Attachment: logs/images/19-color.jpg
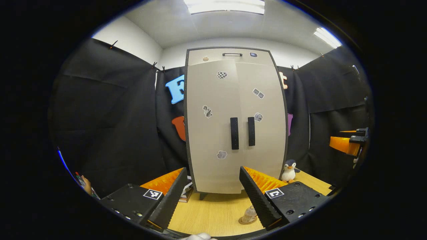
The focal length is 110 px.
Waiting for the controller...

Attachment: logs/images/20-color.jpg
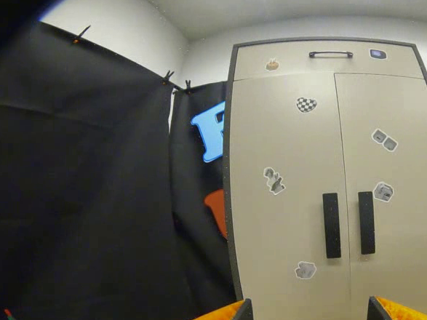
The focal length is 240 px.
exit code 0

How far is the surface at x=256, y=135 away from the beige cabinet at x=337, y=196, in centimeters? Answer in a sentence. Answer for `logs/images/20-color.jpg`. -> It comes to 22.4 centimeters.
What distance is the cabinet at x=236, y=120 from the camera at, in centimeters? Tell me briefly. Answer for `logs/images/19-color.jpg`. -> Maybe 43.9 centimeters.
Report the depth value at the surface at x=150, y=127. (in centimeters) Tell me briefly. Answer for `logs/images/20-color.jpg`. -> 116.3 centimeters.
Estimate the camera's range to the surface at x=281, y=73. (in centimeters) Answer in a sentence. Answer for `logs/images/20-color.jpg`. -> The camera is 53.2 centimeters from the surface at x=281, y=73.
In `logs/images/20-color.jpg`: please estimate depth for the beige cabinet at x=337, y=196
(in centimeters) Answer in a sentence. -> I'd say 39.7 centimeters.
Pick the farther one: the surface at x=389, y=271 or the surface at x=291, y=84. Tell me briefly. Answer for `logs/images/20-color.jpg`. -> The surface at x=291, y=84.
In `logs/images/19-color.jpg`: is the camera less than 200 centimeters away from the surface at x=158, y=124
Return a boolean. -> True
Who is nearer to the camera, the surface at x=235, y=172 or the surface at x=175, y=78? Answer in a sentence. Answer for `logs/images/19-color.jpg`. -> The surface at x=235, y=172 is closer to the camera.
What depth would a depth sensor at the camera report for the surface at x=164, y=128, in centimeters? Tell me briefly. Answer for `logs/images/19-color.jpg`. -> Depth: 107.1 centimeters.
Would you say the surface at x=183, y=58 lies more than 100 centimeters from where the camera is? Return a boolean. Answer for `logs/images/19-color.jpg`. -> True
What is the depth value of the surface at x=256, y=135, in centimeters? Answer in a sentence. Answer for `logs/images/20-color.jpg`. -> I'd say 49.6 centimeters.
